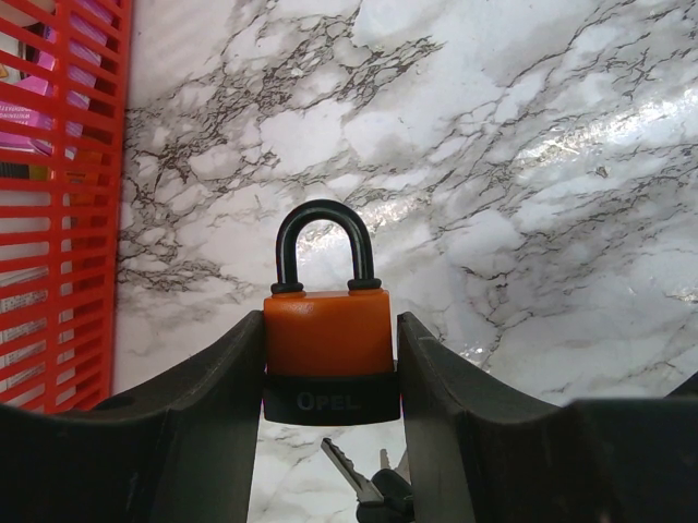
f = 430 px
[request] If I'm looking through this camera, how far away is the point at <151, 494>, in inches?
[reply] 2.5 inches
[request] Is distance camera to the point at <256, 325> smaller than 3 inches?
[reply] no
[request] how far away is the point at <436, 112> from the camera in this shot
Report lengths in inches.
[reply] 10.1 inches
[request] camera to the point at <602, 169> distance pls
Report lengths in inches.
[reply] 9.4 inches
